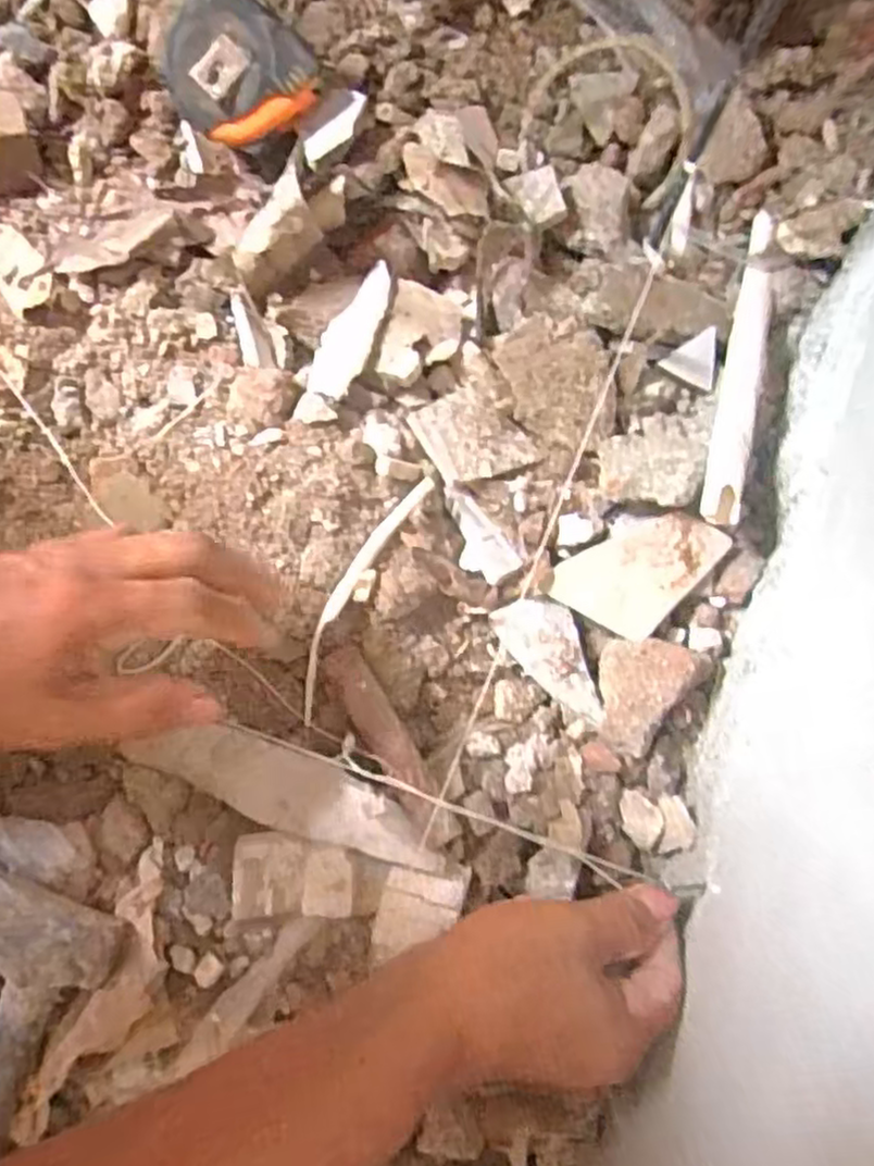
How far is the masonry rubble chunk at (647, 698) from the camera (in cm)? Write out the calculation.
Opposite edges: (642, 641), (641, 759)
Physical span ≈ 5.8 cm
Span in pixels = sqrt((642 - 641)^2 + (759 - 641)^2) = 118 px
Focal length ≈ 790 px
Distance = focal length * physical span / span in pixels = 790 * 5.8 / 118 = 38.8 cm
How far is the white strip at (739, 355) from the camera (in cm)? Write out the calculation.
Opposite edges: (767, 211), (717, 526)
Physical span ≈ 17.0 cm
Span in pixels = sqrt((767 - 717)^2 + (526 - 211)^2) = 319 px
Distance = focal length * physical span / span in pixels = 790 * 17.0 / 319 = 42.1 cm
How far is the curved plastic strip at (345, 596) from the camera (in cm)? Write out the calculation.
Opposite edges: (432, 475), (303, 722)
Physical span ≈ 13.6 cm
Span in pixels = sqrt((432 - 303)^2 + (722 - 475)^2) = 279 px
Distance = focal length * physical span / span in pixels = 790 * 13.6 / 279 = 38.5 cm
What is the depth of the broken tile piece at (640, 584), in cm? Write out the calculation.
Opposite edges: (688, 514), (587, 619)
Physical span ≈ 7.4 cm
Span in pixels = sqrt((688 - 587)^2 + (619 - 514)^2) = 146 px
Distance = focal length * physical span / span in pixels = 790 * 7.4 / 146 = 40.0 cm
